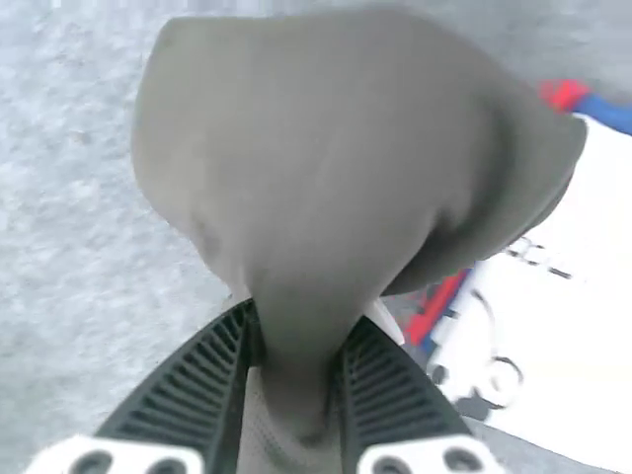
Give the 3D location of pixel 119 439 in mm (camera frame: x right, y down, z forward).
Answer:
(-35, 35, 77)

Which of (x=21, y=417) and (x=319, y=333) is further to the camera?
(x=21, y=417)

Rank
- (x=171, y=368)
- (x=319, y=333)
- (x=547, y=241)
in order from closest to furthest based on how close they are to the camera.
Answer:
(x=171, y=368)
(x=319, y=333)
(x=547, y=241)

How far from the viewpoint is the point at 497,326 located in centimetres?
26.6

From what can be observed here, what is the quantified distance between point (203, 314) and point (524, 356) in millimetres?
196

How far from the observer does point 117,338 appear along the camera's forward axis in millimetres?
278

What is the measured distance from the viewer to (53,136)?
0.27 m

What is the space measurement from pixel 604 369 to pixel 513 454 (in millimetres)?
74

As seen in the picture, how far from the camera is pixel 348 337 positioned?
117mm

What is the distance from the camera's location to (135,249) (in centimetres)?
27.3

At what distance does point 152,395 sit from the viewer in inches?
3.48

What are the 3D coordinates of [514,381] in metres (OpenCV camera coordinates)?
(0.114, 0.086, 0.267)

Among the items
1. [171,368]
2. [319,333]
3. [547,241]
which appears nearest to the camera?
[171,368]

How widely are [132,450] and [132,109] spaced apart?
0.779ft

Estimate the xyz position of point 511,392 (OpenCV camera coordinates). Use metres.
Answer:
(0.112, 0.093, 0.267)

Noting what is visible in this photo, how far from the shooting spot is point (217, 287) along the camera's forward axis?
275 mm

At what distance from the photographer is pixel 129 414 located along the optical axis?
8.3cm

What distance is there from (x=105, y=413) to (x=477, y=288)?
0.801 feet

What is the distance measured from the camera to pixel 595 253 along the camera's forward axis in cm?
25.9

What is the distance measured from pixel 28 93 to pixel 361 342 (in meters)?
0.26

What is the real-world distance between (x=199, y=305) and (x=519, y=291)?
7.60 inches

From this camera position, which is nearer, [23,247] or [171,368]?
[171,368]

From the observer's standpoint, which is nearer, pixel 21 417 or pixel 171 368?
pixel 171 368
